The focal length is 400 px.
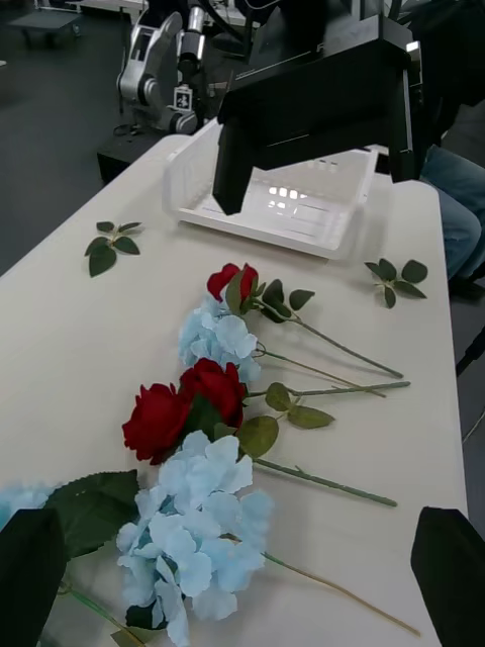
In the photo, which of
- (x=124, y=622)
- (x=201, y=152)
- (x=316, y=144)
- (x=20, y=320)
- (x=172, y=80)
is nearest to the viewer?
(x=316, y=144)

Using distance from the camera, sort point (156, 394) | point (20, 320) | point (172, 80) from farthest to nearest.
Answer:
point (172, 80) > point (20, 320) > point (156, 394)

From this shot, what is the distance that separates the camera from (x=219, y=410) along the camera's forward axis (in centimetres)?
44.1

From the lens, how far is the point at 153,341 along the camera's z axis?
0.578 m

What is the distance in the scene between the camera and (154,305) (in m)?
0.628

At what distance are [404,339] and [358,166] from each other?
1.332 feet

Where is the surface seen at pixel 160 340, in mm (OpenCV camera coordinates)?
(-117, 24, 579)

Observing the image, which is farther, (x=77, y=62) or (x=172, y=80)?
(x=77, y=62)

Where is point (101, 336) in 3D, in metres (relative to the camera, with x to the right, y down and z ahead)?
(-0.203, 0.018, 0.578)

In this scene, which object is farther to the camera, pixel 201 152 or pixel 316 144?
pixel 201 152

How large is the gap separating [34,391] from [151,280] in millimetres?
254

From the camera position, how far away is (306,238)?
77.0cm

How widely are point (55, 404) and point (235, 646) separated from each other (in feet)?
1.082

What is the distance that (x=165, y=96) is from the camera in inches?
82.81

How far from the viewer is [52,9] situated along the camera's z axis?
4.960 m

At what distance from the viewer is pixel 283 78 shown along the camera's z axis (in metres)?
0.218

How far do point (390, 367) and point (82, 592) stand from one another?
0.458 m

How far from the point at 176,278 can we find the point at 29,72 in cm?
452.0

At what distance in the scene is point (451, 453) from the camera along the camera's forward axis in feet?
1.588

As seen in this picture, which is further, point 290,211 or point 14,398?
point 290,211

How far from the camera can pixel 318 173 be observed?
86.1cm

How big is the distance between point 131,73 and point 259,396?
1.943 meters

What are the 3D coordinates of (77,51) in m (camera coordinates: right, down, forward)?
(-1.883, -3.156, 4.526)
